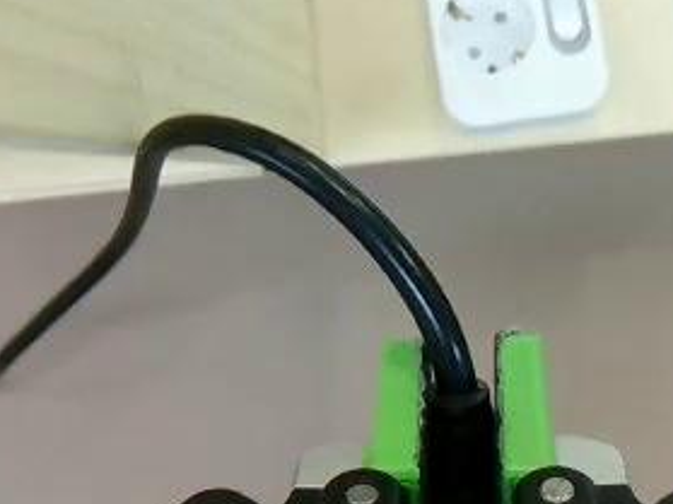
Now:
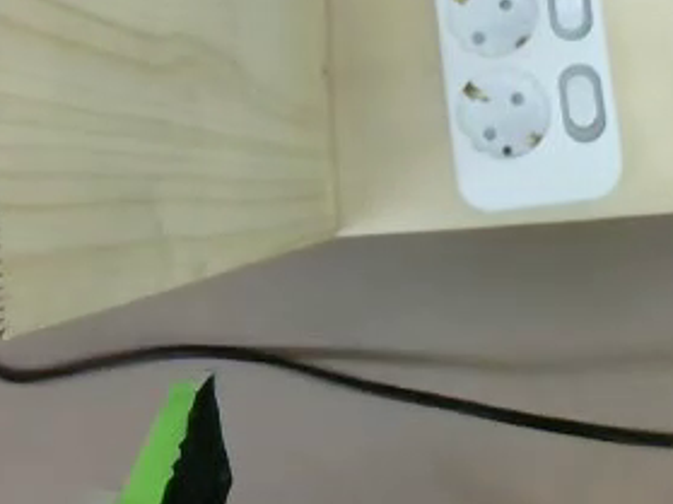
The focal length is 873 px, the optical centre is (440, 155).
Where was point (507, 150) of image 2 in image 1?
[492, 68]
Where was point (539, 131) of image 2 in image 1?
[523, 47]
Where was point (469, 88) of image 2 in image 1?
[451, 7]
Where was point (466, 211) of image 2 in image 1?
[453, 130]
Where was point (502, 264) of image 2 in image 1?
[491, 197]
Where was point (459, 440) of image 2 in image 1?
hidden
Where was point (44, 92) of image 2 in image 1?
out of view
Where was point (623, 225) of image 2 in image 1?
[611, 155]
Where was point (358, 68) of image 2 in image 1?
out of view
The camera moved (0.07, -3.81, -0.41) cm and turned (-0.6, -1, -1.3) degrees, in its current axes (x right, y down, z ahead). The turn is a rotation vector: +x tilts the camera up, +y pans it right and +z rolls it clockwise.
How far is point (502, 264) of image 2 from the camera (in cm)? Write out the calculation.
In image 1: (491, 197)
Lens distortion: small
Without the rotation = (491, 197) rotated by (0.6, 1, 1.3) degrees = (505, 189)
Disparity in y = 189 - 264 = -75 px
Pixels from centre = 189 - 155 = 34 px
Depth = (focal length × move down - pixels from centre × move ahead) / disparity = (873 × (-3.81) - 34 × (-0.41)) / (-75) = (-3326.13 - (-13.94)) / (-75) = -3312.19 / (-75) = 44.2 cm
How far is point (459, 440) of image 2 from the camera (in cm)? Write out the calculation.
In image 1: hidden, so can't triangulate
Depth by eye ≈ 44.2 cm
